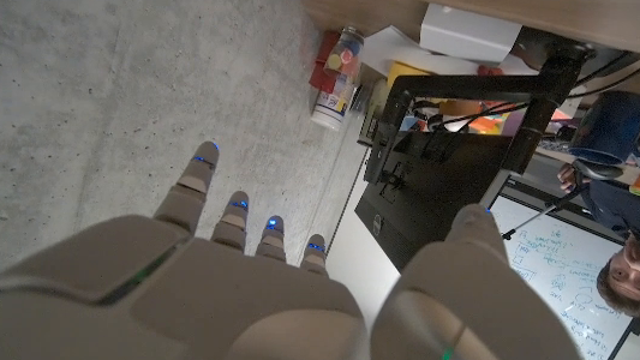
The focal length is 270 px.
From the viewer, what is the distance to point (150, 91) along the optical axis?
40.6cm

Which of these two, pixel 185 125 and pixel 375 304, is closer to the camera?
pixel 185 125

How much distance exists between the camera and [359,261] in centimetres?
222.9

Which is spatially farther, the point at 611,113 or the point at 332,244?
the point at 332,244

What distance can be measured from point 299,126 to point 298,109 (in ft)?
0.220

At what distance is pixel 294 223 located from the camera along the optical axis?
126.5 centimetres

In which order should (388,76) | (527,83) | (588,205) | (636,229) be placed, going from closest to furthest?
(527,83)
(388,76)
(636,229)
(588,205)

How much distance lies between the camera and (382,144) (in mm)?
622

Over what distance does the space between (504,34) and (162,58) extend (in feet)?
1.657

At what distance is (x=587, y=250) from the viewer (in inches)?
60.29

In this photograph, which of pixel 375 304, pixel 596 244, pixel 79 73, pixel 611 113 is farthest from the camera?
pixel 375 304

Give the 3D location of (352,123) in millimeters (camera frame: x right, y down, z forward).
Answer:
(183, -291, 1496)

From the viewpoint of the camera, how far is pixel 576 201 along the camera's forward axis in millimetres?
1517

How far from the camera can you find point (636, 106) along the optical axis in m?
0.451

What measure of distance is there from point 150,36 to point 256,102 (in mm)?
286

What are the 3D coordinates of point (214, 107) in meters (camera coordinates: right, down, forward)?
(-0.207, -0.131, 0.535)

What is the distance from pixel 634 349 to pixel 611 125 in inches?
85.51

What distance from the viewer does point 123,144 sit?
15.62 inches

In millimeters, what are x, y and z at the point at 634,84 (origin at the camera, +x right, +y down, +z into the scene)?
(516, -144, 437)

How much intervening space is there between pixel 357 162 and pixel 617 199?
4.535 ft

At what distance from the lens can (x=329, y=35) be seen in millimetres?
753

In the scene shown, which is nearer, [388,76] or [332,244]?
[388,76]

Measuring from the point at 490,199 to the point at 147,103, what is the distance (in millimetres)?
629
